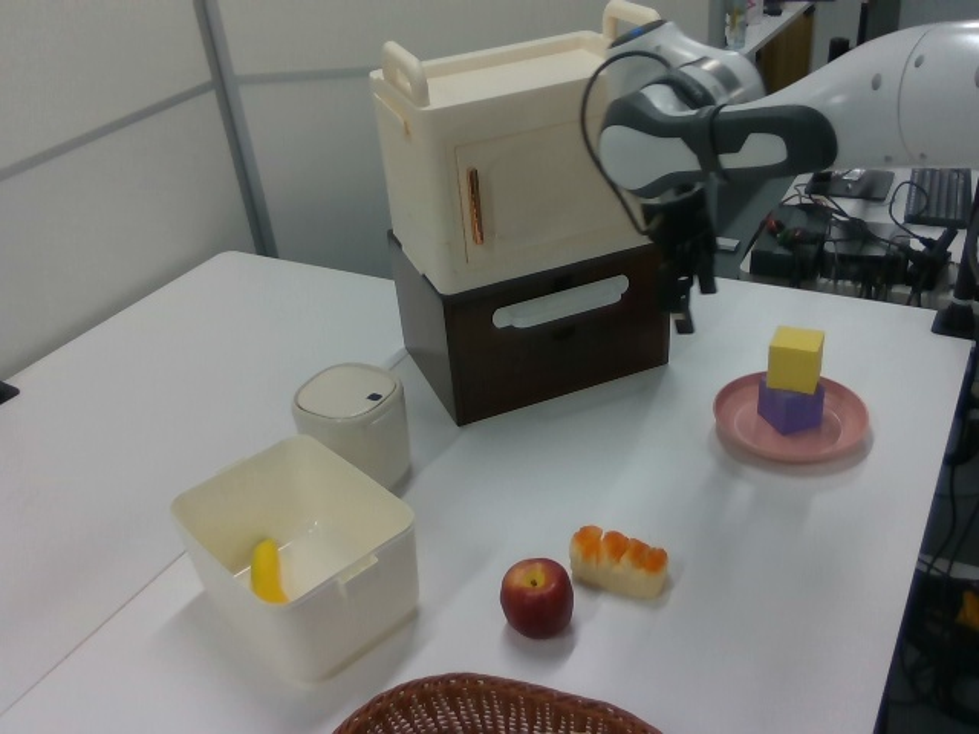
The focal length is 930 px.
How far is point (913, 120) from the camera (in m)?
0.691
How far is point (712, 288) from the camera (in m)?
1.169
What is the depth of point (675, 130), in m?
0.836
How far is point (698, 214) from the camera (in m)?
1.049
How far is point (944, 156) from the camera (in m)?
0.696
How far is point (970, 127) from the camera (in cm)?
66.2
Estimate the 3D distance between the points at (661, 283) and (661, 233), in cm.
5.8
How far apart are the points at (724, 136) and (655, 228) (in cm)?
26.7
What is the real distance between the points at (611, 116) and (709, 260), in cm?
31.4
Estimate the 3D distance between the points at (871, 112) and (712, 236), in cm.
42.9
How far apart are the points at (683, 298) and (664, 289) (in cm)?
3.2
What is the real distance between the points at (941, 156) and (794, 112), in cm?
11.6
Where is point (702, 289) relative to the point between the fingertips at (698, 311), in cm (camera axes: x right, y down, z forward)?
1.3, -2.9, 3.1
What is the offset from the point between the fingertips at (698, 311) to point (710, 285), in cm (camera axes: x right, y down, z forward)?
2.0, -3.4, 2.2
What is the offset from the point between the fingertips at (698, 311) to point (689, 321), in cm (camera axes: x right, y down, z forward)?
-2.1, 1.5, -4.6
